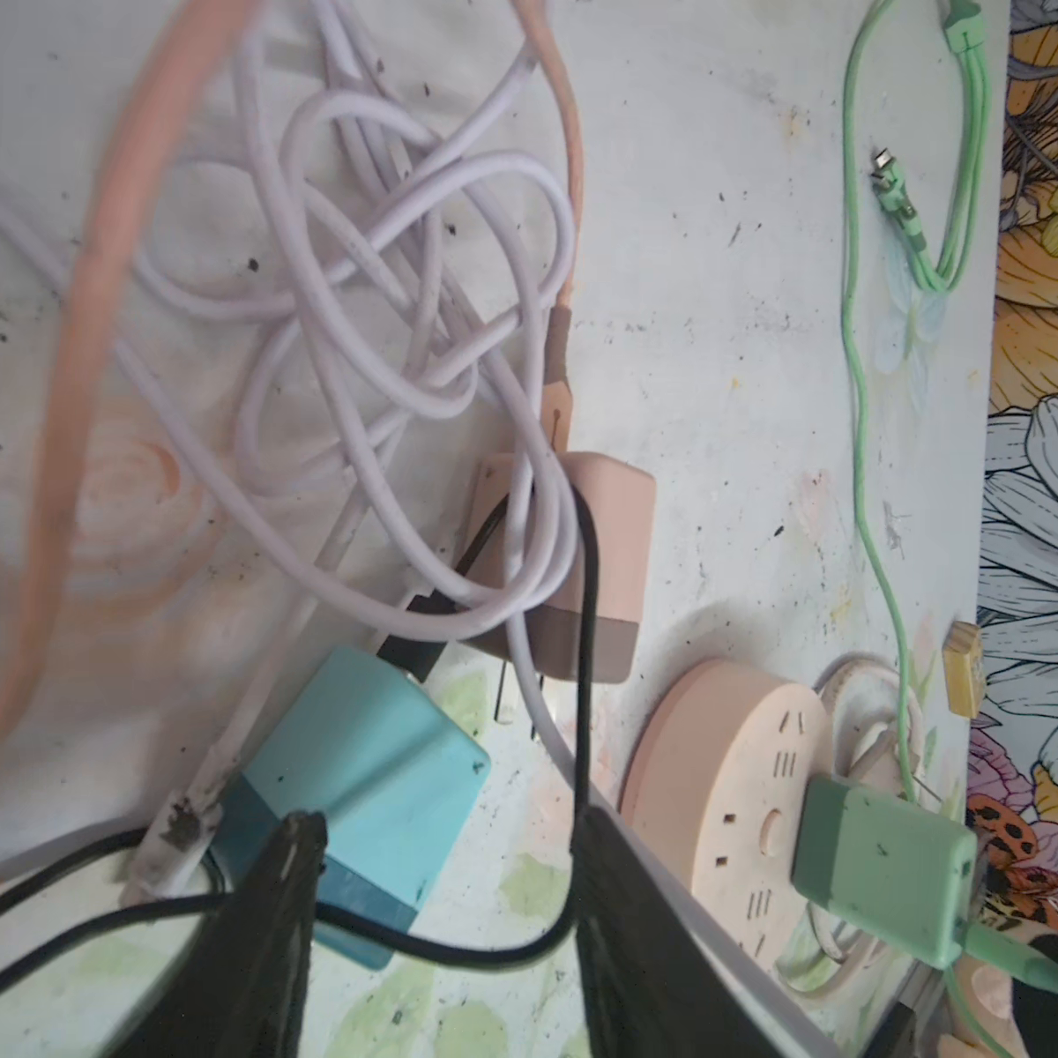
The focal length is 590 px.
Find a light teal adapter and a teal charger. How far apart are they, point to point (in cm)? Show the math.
Light teal adapter: pixel (884, 861), depth ≈ 20.0 cm
Teal charger: pixel (367, 758), depth ≈ 11.3 cm
Offset in the image plane ≈ 17.6 cm
Depth offset = 20.0 - 11.3 = 8.7 cm
Total distance = √(offset in the image plane² + depth offset²) = √(17.6² + 8.7²) = 19.6 cm
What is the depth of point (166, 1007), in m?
0.06
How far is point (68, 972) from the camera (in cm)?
10.8
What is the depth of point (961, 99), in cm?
35.4
